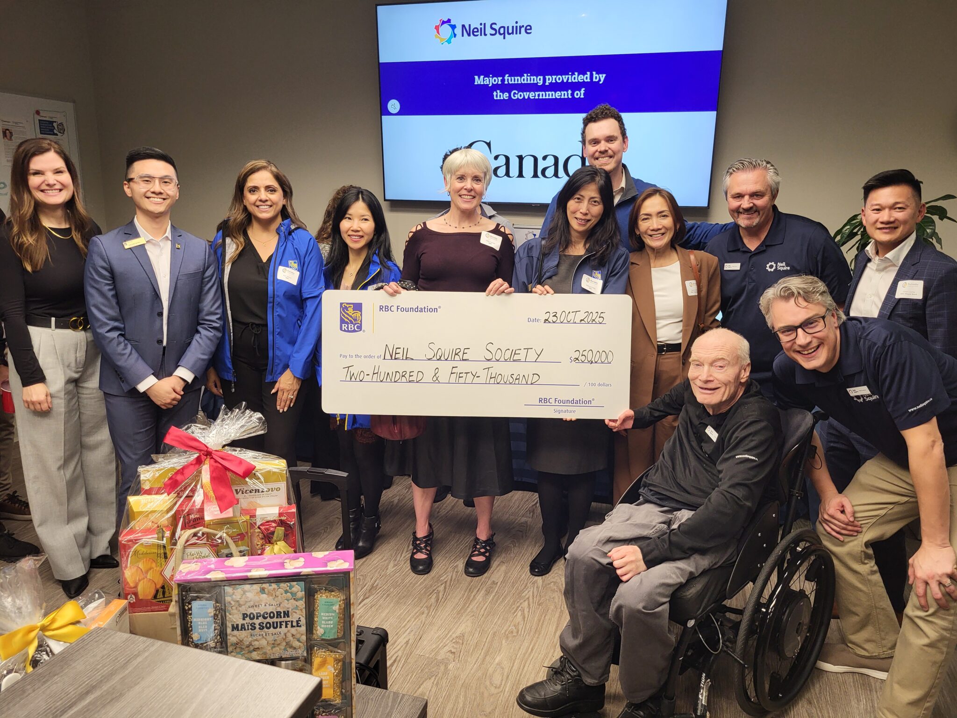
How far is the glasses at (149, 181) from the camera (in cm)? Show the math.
Opposite edges: (125, 180), (177, 183)
True size across the view ≈ 19.1 cm
Apparent size = √((177 - 125)² + (183 - 180)²) = 52 px
Focal length ≈ 720 px
Distance from the camera = focal length · true size / apparent size = 720 · 19.1 / 52 = 264.5 cm
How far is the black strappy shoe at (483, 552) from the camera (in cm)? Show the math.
Opposite edges: (491, 534), (480, 576)
True size across the view ≈ 19.1 cm
Apparent size = √((491 - 480)² + (576 - 534)²) = 43 px
Distance from the camera = focal length · true size / apparent size = 720 · 19.1 / 43 = 319.8 cm
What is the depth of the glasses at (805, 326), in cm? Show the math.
Opposite edges: (775, 334), (831, 313)
True size across the view ≈ 16.4 cm
Apparent size = √((831 - 775)² + (334 - 313)²) = 60 px
Distance from the camera = focal length · true size / apparent size = 720 · 16.4 / 60 = 196.8 cm
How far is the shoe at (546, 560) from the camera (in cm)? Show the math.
Opposite edges: (559, 543), (532, 575)
True size across the view ≈ 17.5 cm
Apparent size = √((559 - 532)² + (575 - 543)²) = 42 px
Distance from the camera = focal length · true size / apparent size = 720 · 17.5 / 42 = 300.0 cm
